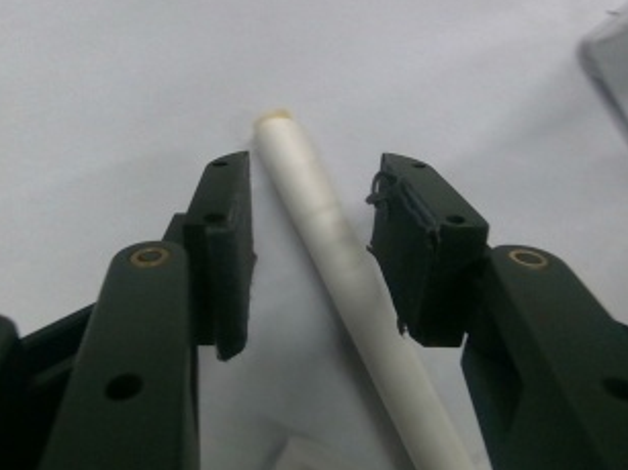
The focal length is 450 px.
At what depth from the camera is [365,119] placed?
0.411 ft

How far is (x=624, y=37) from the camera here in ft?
0.46

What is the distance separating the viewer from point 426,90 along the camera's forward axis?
0.424 ft

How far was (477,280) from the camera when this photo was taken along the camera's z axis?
0.263 feet

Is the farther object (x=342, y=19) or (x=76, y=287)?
(x=342, y=19)

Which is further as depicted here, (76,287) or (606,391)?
(76,287)

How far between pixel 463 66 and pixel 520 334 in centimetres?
9.4

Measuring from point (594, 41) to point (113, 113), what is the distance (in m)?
0.14

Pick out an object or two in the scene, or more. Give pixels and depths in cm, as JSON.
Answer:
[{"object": "white stick", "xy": [342, 285], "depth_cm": 11.1}]

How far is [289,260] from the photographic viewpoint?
11.6cm

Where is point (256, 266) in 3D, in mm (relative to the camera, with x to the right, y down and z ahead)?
(-15, 8, 115)

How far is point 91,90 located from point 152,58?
0.74 inches

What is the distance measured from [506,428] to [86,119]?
116 millimetres

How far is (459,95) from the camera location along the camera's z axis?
5.14 inches

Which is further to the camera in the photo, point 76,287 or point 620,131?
point 620,131

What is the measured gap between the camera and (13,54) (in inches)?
4.43

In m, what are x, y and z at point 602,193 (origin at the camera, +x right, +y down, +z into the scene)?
(0.083, -0.012, 0.133)

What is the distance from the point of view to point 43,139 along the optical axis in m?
0.11
